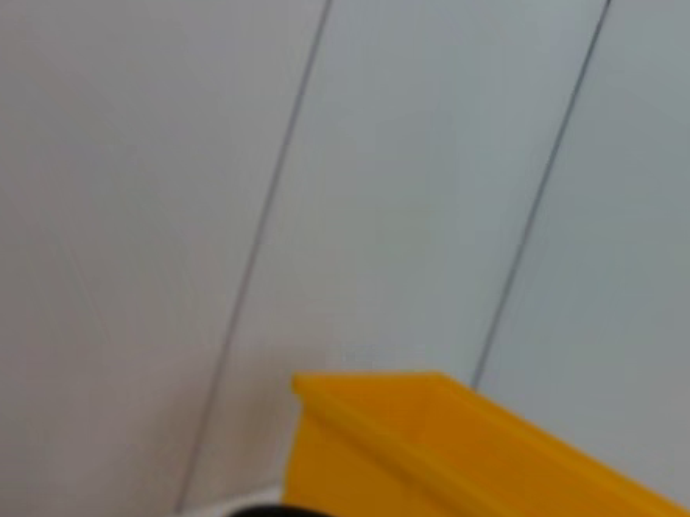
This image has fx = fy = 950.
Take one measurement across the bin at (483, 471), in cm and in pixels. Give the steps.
True size ≈ 19.2 cm
Opposite edges: (285, 483), (637, 483)
Size in pixels = 637 - 285 = 352 px
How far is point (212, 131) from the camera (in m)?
0.504
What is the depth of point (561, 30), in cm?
80.2
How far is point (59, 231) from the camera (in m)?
0.447
